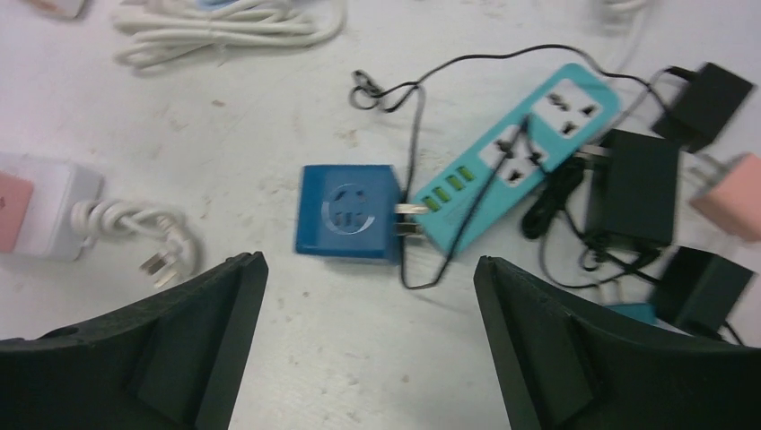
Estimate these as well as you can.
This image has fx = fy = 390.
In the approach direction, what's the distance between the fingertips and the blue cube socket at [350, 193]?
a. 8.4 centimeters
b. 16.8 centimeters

a

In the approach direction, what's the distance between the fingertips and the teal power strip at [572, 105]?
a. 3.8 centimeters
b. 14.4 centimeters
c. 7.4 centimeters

b

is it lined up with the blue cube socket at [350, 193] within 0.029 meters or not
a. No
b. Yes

a

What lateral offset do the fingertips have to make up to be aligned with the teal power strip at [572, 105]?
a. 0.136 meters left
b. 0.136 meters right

b

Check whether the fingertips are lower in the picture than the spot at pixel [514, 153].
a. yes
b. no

a

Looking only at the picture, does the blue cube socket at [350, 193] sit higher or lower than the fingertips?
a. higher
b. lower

a

